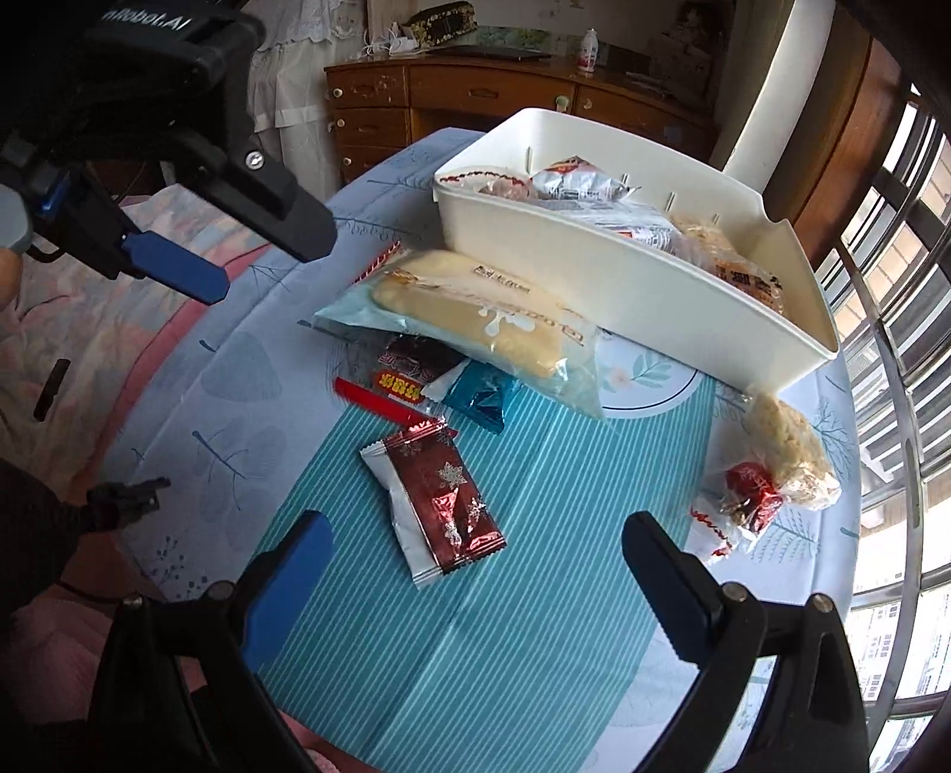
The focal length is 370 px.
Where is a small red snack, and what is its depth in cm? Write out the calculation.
Position in the image: (444, 527)
Opposite edges: (391, 518), (471, 479)
Size in the image = sqrt((471 - 391)^2 + (518 - 479)^2) = 89 px
Actual size: about 4.9 cm
Depth = focal length * actual size / size in the image = 370 * 4.9 / 89 = 20.4 cm
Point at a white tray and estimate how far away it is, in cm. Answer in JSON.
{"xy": [642, 294], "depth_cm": 21.2}
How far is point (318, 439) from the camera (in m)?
0.21
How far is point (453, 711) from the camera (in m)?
0.15
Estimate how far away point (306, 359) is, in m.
0.24
